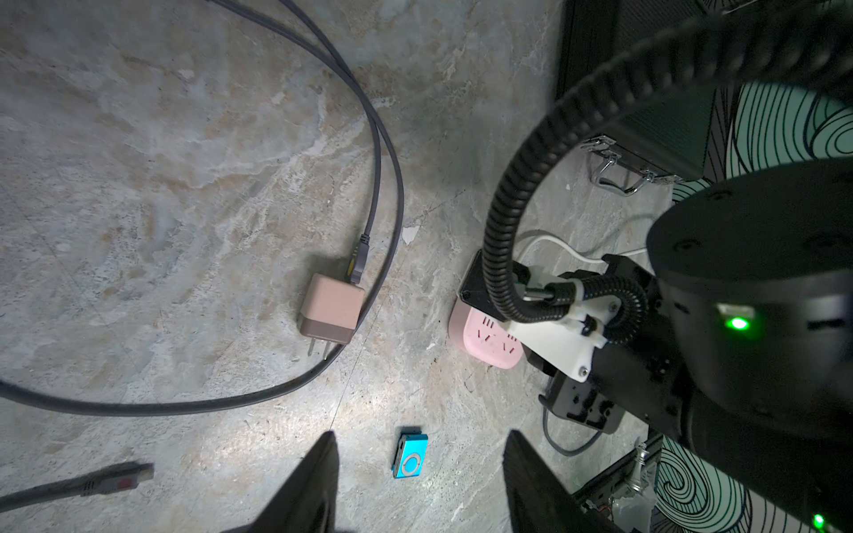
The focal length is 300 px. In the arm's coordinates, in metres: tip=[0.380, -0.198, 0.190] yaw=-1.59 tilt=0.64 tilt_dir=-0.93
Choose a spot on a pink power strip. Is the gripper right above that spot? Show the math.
Pink power strip: at (475, 332)
Spot straight below the gripper: (318, 324)
Error right in the image ≈ 0.154 m
Error up in the image ≈ -0.026 m
Image right, in the arm's axes = (cos(yaw), sin(yaw)) = (cos(-1.59), sin(-1.59)) = (-0.019, -1.000)
Image up, in the arm's axes = (-sin(yaw), cos(yaw)) = (1.000, -0.019)
Move = error right × image right + error up × image up = 0.154 × (-0.019, -1.000) + (-0.026) × (1.000, -0.019) = (-0.029, -0.154) m
New position = tip + move = (0.380, -0.198) + (-0.029, -0.154) = (0.351, -0.352) m
Distance to move = √((-0.029)² + (-0.154)²) = 0.157 m
Lined up (within 0.02 m)? 0.157 ≥ 0.02, so no
